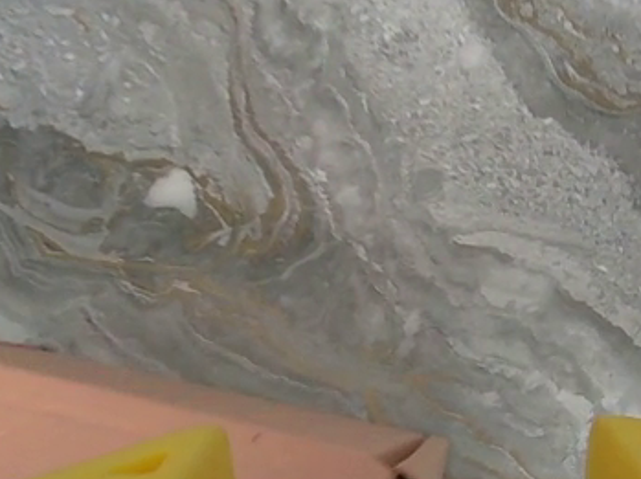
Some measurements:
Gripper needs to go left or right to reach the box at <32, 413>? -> left
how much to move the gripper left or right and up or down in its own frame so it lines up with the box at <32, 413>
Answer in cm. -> left by 7.7 and down by 3.3
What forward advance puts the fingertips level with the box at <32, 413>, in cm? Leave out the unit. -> 4.3
